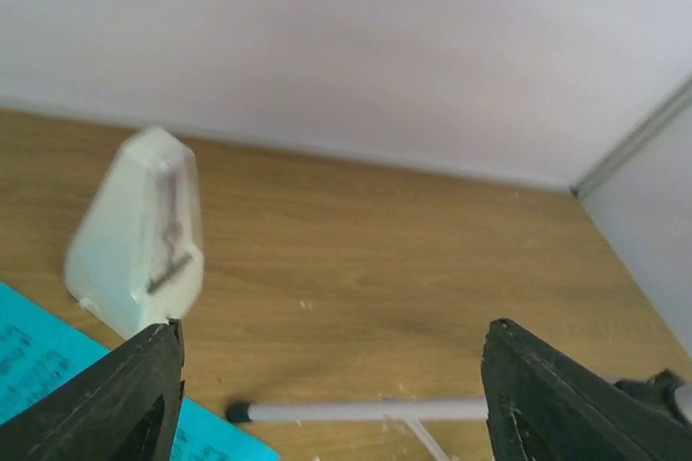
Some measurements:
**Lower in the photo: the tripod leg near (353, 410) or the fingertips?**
The tripod leg near (353, 410).

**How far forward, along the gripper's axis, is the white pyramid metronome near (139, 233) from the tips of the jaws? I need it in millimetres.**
230 millimetres.

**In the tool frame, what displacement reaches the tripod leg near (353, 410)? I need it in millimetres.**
Right: 19 millimetres, then down: 232 millimetres, then forward: 168 millimetres.

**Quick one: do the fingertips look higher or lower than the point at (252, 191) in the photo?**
Lower.

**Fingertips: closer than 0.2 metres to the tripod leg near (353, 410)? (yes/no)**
No.

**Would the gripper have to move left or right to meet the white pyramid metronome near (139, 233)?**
Left.

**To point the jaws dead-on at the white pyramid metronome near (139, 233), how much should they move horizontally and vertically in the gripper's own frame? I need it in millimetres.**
Left: 145 millimetres, then down: 113 millimetres.

